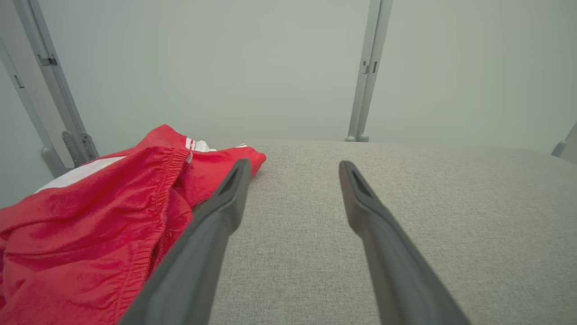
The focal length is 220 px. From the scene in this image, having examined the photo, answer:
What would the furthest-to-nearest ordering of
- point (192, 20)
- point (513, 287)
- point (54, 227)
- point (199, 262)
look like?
1. point (192, 20)
2. point (513, 287)
3. point (54, 227)
4. point (199, 262)

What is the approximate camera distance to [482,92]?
729mm

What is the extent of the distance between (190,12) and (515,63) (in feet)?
3.358

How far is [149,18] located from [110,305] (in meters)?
0.698

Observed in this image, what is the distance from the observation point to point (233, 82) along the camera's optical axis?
26.85 inches

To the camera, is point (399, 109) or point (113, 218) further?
point (399, 109)

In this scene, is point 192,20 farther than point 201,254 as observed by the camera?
Yes

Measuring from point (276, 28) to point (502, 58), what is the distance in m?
0.732

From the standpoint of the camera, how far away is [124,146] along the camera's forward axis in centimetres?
76.9

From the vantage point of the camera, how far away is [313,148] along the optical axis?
43.5 cm

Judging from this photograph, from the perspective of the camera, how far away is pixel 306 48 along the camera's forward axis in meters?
0.644

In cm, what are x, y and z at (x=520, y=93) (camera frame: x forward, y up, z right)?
(73.3, 21.5, 82.6)

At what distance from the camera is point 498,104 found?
0.750m

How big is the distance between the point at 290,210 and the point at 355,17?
0.592 meters

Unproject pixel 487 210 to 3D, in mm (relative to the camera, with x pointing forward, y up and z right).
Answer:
(289, -76, 274)

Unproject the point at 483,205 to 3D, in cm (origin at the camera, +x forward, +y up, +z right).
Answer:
(29.8, -7.1, 27.7)

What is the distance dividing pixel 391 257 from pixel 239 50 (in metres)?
0.687

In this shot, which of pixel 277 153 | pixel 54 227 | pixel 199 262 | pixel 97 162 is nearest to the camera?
pixel 199 262

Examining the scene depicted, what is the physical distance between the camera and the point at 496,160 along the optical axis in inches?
16.80

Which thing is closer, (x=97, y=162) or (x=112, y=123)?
(x=97, y=162)

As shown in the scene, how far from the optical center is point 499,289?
199mm

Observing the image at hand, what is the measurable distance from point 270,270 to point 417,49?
2.463 ft

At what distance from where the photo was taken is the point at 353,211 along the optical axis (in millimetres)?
82
